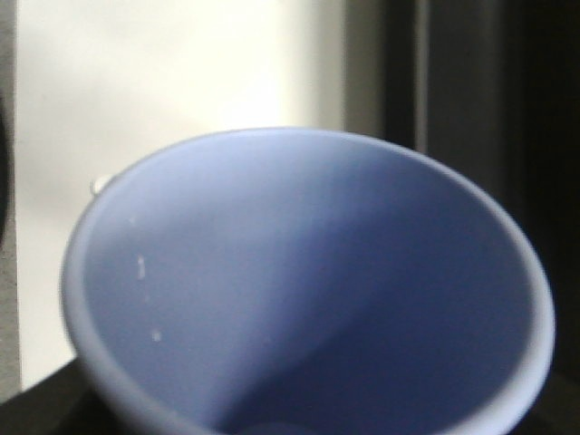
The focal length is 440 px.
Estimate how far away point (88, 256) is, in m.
0.084
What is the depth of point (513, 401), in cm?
6.6
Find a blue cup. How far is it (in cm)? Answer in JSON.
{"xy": [268, 281], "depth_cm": 13.5}
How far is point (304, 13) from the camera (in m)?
0.372
